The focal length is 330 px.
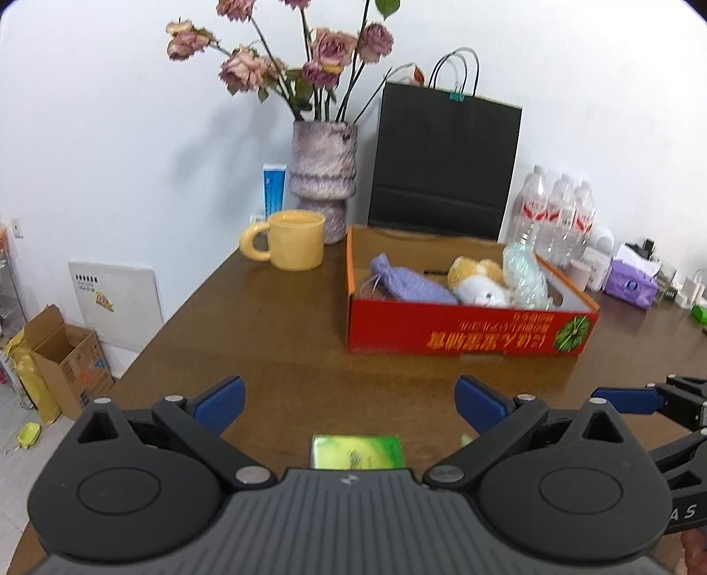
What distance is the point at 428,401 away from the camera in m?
0.298

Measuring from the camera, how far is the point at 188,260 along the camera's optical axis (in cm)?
80.7

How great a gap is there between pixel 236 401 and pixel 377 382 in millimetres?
206

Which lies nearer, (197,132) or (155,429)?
(155,429)

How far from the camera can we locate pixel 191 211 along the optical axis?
2.443 ft

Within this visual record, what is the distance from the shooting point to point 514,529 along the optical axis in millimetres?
38

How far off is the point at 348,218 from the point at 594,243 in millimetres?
603

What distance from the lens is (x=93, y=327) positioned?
956 millimetres

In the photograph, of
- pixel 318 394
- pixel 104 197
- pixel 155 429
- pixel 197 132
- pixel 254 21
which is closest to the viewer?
pixel 155 429

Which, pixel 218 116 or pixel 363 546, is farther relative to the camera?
pixel 218 116

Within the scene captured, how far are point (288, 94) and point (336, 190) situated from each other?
0.202 m

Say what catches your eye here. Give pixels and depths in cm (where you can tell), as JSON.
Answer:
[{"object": "plush toy", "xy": [480, 282], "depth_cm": 43.0}, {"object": "black paper bag", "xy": [442, 167], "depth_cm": 54.2}, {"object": "purple pouch", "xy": [408, 282], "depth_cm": 46.7}, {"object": "green tissue pack", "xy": [357, 451], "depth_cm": 21.9}, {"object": "yellow mug", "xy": [292, 241], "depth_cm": 50.6}, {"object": "crumpled clear bag", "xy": [526, 276]}]

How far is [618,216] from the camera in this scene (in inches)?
25.37

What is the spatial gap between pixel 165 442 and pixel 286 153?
0.694 m

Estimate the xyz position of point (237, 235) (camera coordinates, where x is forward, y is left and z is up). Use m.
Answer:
(0.767, 0.275, 0.151)

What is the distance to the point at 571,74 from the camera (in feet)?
1.656

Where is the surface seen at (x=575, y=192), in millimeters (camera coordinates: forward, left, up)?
(625, -536, 250)

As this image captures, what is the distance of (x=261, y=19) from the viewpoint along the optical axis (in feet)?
1.701
